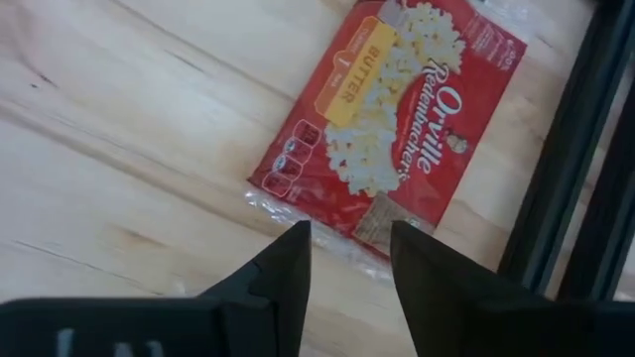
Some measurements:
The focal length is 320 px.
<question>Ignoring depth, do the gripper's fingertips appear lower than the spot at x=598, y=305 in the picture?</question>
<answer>no</answer>
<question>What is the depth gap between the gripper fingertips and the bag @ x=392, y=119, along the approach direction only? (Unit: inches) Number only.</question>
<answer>2.9</answer>
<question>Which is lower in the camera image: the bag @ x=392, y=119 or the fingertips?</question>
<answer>the fingertips</answer>
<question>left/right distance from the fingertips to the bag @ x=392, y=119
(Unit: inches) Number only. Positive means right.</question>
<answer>1.0</answer>
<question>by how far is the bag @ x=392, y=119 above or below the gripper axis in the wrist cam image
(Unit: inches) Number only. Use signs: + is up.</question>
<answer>1.0</answer>
